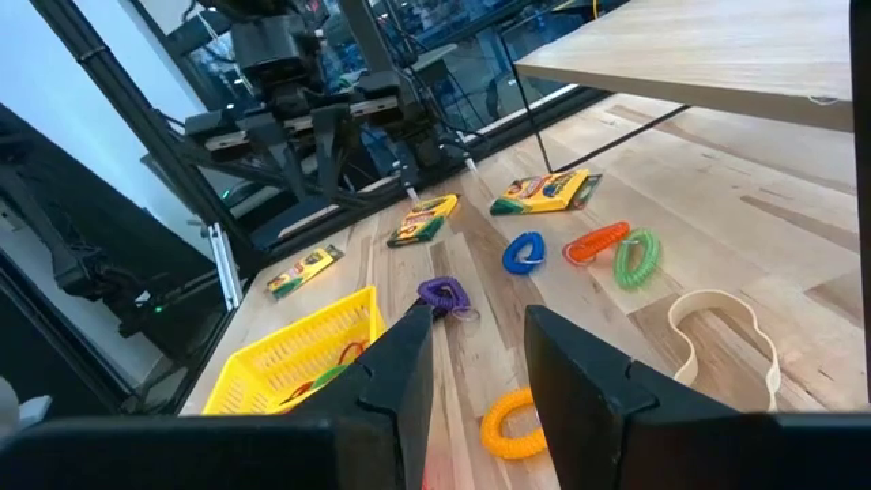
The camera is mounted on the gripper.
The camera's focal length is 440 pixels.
> Is it the green coil at [630, 279] or the orange coil at [600, 238] that is closer to the gripper's fingertips?
the green coil
> Would you say the blue coil at [519, 266] sits to the right of the claw? Answer yes or no.
yes
